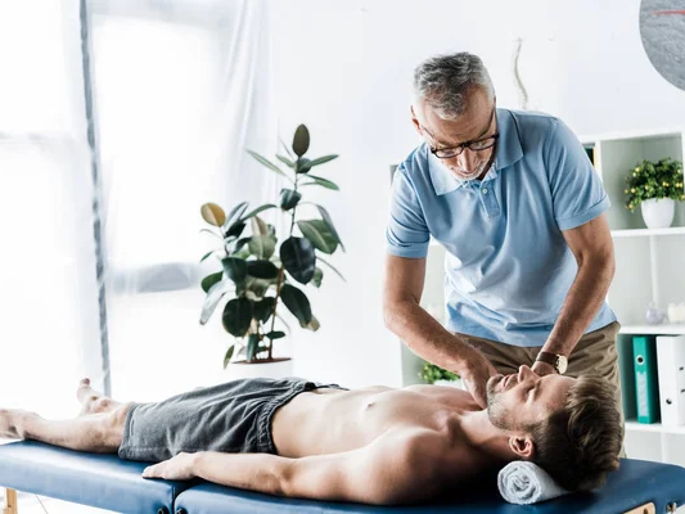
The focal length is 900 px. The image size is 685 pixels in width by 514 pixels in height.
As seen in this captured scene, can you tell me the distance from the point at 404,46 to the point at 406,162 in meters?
1.88

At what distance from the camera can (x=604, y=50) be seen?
3.31 metres

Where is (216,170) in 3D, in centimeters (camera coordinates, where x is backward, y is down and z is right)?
(-389, -38, -55)

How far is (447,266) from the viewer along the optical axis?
88.8 inches

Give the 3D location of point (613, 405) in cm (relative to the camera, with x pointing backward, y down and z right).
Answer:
(-172, 28, 52)

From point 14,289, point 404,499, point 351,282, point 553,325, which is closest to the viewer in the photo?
point 404,499

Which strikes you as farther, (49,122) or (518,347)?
(49,122)

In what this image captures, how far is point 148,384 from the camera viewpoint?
3.62 metres

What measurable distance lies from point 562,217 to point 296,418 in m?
0.76

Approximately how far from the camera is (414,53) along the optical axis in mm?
3819

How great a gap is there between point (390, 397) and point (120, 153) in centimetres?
192

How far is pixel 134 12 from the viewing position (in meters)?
3.57

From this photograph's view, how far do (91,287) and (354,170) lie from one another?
4.30 feet

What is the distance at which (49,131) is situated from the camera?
3.25m

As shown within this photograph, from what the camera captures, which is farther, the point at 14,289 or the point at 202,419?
the point at 14,289

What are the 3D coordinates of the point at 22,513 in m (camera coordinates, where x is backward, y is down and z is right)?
(-3.25, 0.93, -1.17)

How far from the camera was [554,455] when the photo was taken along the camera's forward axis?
1.69 meters

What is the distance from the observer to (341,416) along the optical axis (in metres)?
2.06

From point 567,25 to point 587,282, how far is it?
1.74m

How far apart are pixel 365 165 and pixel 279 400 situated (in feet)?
6.58

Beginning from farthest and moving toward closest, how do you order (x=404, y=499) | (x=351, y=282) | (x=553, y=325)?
(x=351, y=282), (x=553, y=325), (x=404, y=499)

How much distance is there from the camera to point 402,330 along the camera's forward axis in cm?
210

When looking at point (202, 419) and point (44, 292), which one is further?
point (44, 292)
